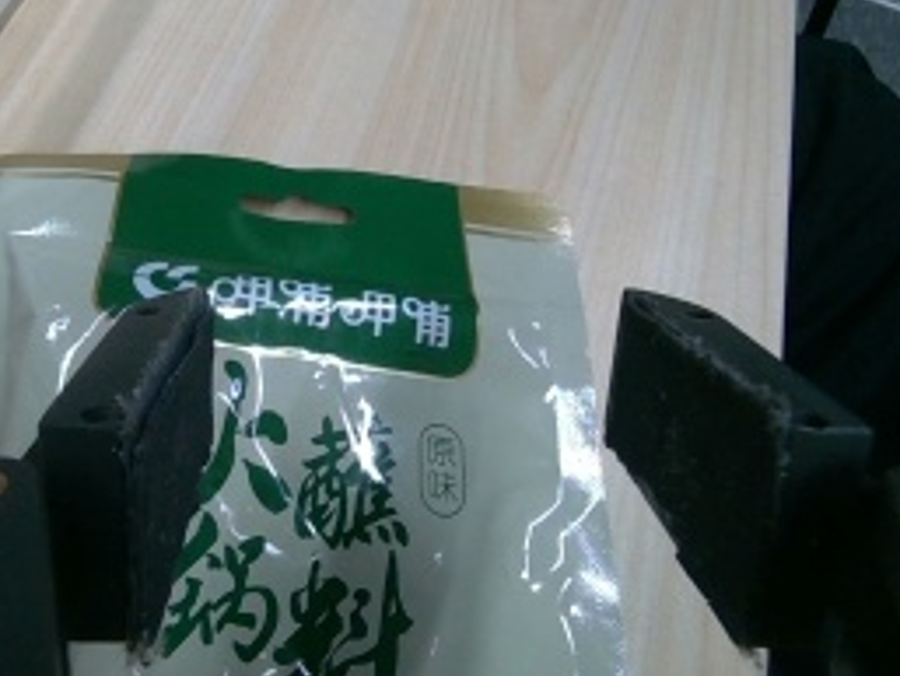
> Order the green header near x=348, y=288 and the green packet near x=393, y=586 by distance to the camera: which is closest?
The green packet, I think.
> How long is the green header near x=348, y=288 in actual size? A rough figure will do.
About 7cm, I think.
